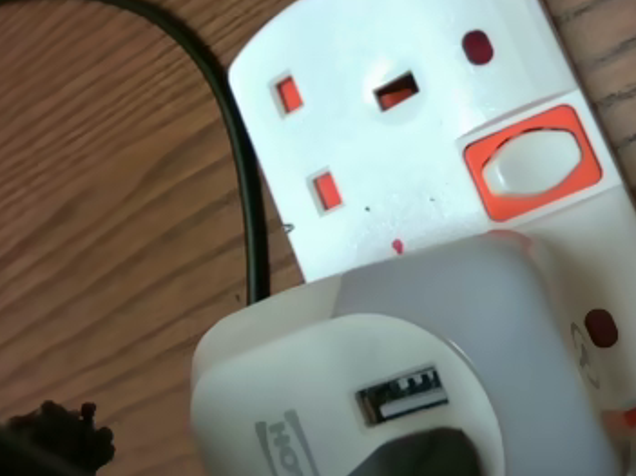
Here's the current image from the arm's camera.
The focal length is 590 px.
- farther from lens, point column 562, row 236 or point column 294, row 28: point column 294, row 28
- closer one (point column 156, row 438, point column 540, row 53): point column 540, row 53
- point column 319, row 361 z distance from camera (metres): 0.087
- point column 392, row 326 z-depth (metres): 0.080
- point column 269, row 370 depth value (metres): 0.091
